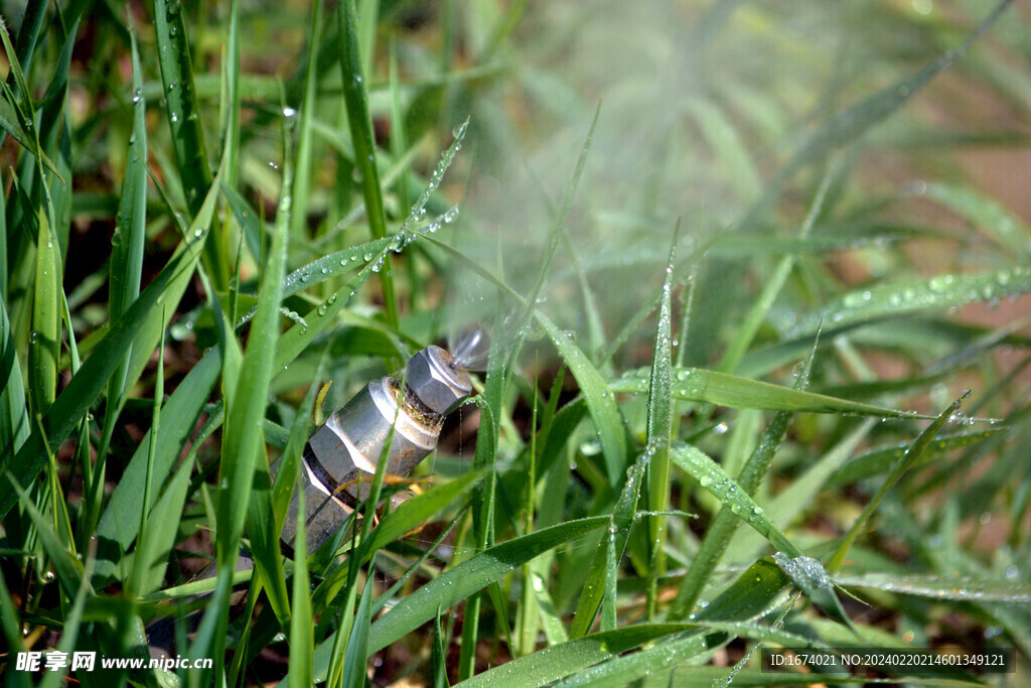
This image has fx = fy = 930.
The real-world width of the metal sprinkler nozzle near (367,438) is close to 2.2 centimeters.
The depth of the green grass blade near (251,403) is 19.6 centimeters.
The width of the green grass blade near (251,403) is 0.8 centimeters.
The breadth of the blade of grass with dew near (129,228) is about 0.7 centimeters.
